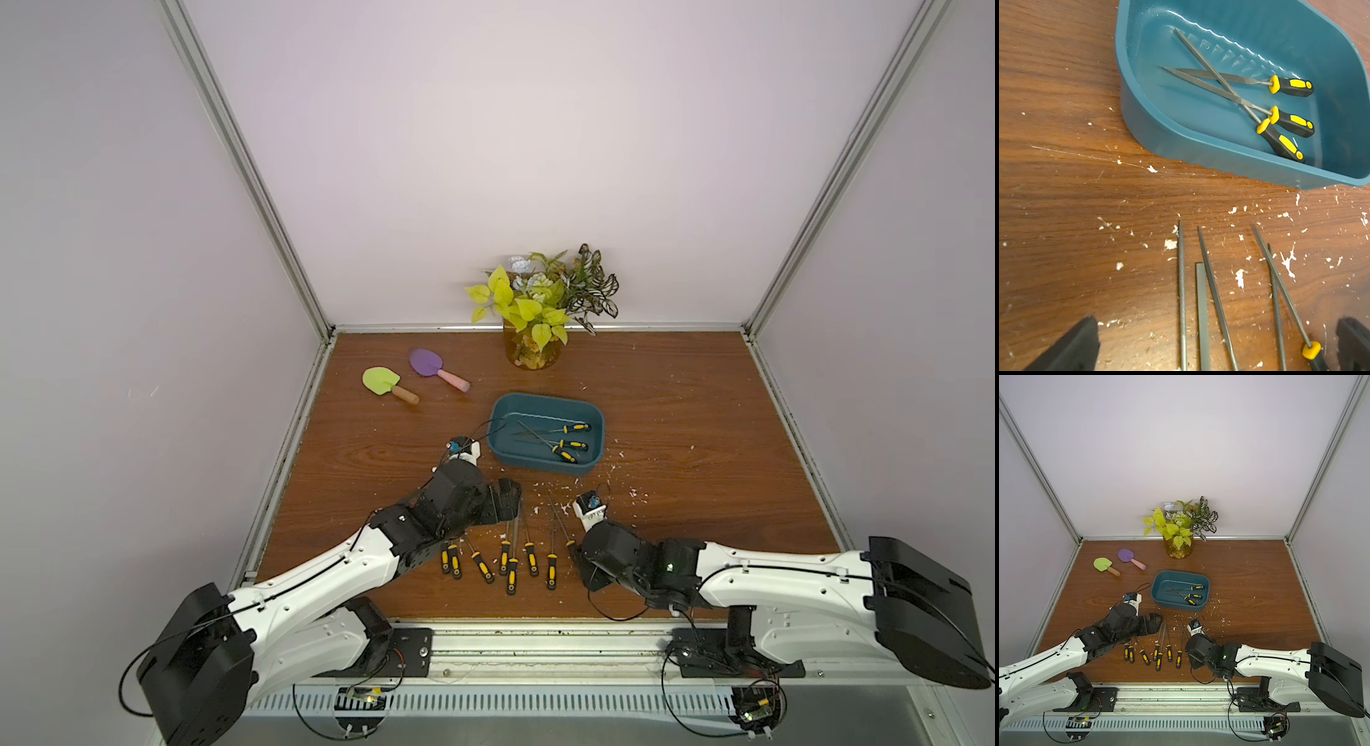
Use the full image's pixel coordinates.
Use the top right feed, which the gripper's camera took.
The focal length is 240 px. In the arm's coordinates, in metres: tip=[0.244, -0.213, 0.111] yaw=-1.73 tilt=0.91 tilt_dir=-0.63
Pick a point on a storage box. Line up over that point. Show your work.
Storage box: at (1164, 125)
Going straight down, the gripper lands at: (1147, 299)
Gap right in the image ≈ -0.017 m (as if seen from straight overhead; perspective puts the point's pixel right of the landing spot)
Gap up in the image ≈ 0.091 m
Image right, in the arm's axes = (cos(yaw), sin(yaw)) = (cos(-1.73), sin(-1.73)) = (-0.159, -0.987)
Image up, in the arm's axes = (-sin(yaw), cos(yaw)) = (0.987, -0.159)
Move = gap right * image right + gap up * image up = -0.017 * (-0.159, -0.987) + 0.091 * (0.987, -0.159) = (0.093, 0.002) m
Target = tip + move = (0.244, -0.213) + (0.093, 0.002) = (0.337, -0.211) m
Length of the move = sqrt(0.093^2 + 0.002^2) = 0.093 m
Lined up already (within 0.02 m)? 0.093 >= 0.02, so no
